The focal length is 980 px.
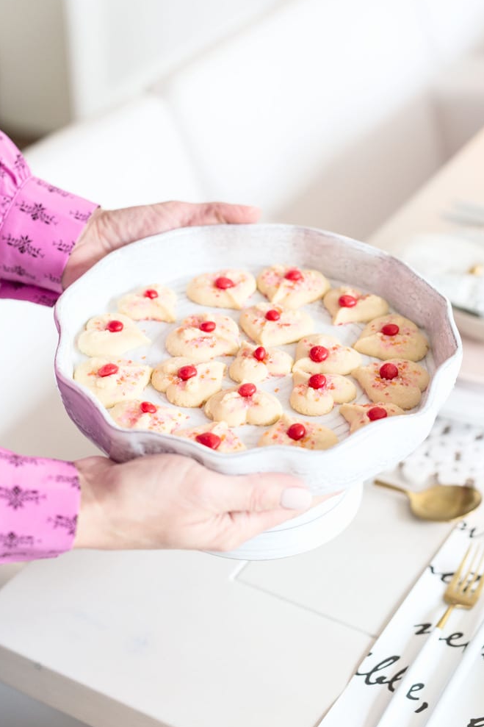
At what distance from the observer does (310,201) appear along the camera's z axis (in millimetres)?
1932

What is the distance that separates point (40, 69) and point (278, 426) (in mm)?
3115

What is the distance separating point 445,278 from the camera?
114 cm

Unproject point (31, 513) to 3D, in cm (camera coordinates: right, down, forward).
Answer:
(-16, 11, 75)

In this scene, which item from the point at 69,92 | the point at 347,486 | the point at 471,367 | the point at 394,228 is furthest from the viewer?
the point at 69,92

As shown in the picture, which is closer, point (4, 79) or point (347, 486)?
point (347, 486)

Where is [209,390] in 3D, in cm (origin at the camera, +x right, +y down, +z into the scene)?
(-3, 2, 86)

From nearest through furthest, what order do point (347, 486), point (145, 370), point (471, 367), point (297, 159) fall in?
point (347, 486)
point (145, 370)
point (471, 367)
point (297, 159)

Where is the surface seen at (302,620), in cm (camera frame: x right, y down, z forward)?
(5, 22, 86)

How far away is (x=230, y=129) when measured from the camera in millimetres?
1744

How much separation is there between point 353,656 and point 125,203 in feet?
2.91

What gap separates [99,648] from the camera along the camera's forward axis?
0.84 meters

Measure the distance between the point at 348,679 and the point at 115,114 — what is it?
1039mm

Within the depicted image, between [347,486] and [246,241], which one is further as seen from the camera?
[246,241]

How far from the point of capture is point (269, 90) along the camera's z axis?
1.84 meters

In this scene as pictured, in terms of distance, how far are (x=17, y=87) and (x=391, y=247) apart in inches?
107

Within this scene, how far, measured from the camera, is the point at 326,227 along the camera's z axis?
1.96 m

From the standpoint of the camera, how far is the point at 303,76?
1922mm

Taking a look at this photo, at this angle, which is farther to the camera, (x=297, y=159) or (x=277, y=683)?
(x=297, y=159)

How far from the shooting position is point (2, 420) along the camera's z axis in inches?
54.2

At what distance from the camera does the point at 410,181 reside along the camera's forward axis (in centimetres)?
222

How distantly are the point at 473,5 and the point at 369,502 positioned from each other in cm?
197

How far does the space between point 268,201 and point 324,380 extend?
3.51ft
